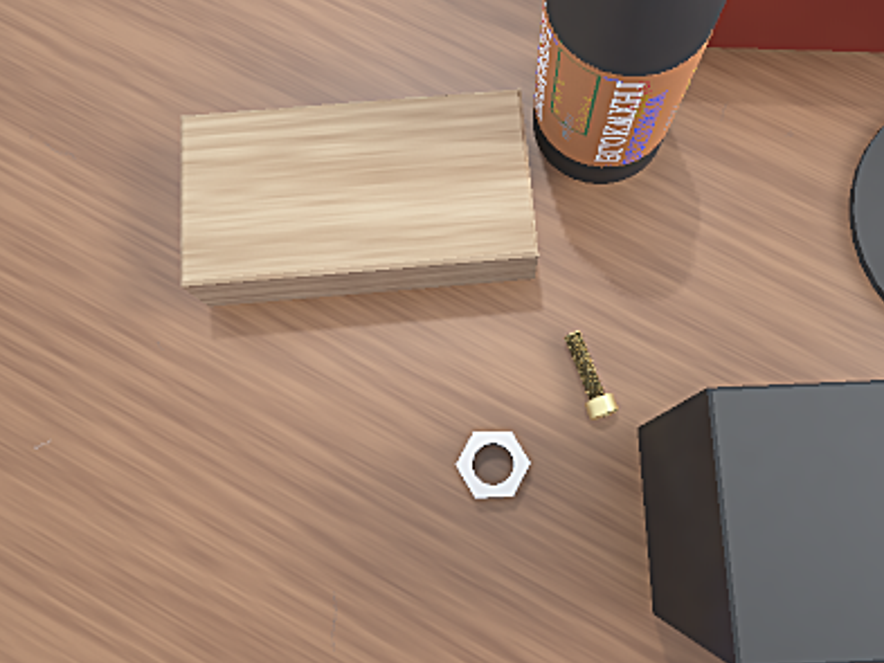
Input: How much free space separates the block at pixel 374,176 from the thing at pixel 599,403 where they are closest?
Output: 2.2 cm
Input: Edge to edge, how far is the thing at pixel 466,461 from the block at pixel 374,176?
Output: 4.8 cm
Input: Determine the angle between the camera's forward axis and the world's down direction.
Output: 12°
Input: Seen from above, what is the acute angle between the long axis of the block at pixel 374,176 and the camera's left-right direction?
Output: 4°
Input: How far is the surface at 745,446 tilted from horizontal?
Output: 0°
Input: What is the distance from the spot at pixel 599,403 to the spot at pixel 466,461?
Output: 4.4 cm
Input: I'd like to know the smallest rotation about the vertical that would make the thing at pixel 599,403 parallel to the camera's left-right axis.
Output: 70°
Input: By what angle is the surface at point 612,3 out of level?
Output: 69°
